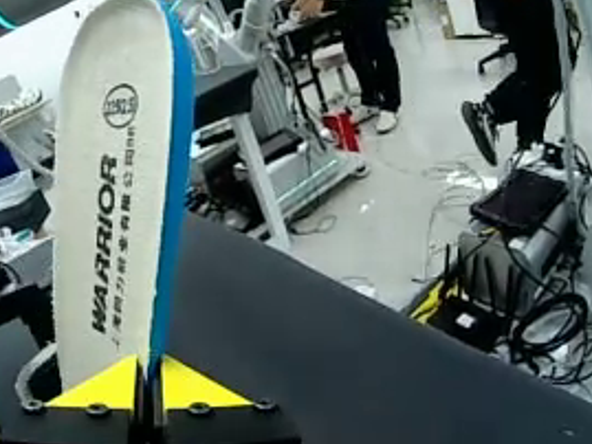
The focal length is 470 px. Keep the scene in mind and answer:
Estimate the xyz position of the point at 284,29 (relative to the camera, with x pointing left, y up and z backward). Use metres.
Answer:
(0.016, 1.000, -2.311)

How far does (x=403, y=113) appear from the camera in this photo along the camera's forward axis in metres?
2.813

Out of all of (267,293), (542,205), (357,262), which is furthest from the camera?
(357,262)

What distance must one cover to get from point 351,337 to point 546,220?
92.1 cm

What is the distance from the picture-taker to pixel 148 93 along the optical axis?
0.113 meters

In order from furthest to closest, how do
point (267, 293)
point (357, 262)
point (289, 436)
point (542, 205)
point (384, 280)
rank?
point (357, 262) → point (384, 280) → point (542, 205) → point (267, 293) → point (289, 436)

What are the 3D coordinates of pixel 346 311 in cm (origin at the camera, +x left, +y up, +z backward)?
(-4.8, -7.9, -41.6)

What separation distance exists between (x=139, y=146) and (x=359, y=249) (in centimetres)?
173.2

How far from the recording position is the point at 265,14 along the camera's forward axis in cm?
183.6

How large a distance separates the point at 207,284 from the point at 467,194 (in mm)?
1640

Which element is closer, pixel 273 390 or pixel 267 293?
pixel 273 390

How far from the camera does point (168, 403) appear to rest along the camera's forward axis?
9.2cm

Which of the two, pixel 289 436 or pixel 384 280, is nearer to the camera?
pixel 289 436

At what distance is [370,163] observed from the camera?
94.19 inches

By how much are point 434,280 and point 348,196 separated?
2.527 feet

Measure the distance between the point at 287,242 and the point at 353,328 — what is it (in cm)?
154.9

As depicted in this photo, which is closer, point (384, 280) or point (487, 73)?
point (384, 280)

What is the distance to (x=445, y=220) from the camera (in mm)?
1797

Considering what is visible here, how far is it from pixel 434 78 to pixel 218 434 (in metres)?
3.483

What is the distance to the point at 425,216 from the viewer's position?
6.125 ft

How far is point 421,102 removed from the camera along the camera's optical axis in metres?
2.902

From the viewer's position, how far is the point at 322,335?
1.307 feet

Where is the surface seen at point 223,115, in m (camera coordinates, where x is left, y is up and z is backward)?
(0.237, 0.359, -1.527)
